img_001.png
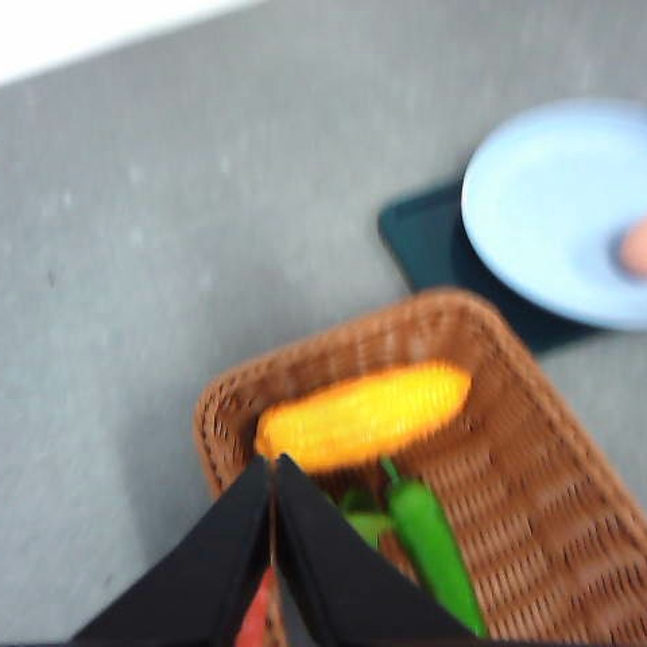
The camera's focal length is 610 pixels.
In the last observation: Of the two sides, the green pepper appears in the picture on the right.
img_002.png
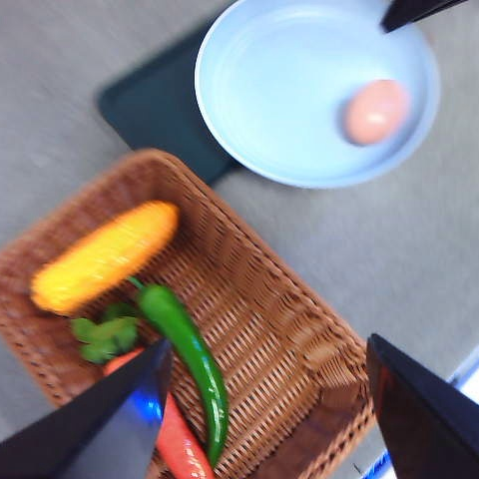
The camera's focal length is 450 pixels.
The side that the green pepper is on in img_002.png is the left.
